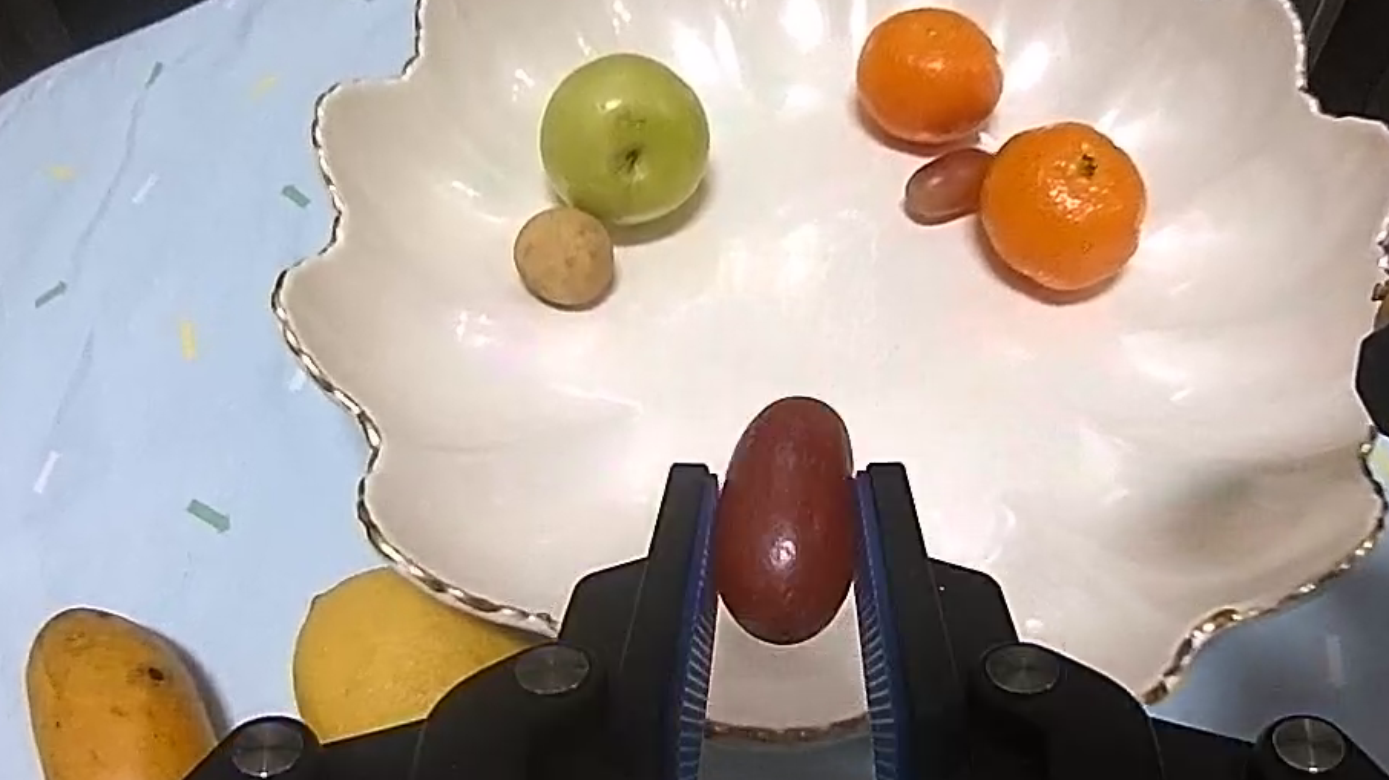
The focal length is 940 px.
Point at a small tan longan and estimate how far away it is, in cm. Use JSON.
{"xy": [568, 258], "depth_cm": 24.4}
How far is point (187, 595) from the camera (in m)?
0.20
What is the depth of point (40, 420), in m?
0.23
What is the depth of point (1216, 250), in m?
0.26
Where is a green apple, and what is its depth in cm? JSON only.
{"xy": [626, 138], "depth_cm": 24.9}
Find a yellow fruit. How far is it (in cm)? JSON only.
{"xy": [380, 653], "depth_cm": 15.4}
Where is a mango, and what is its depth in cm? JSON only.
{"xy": [111, 719], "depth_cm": 14.9}
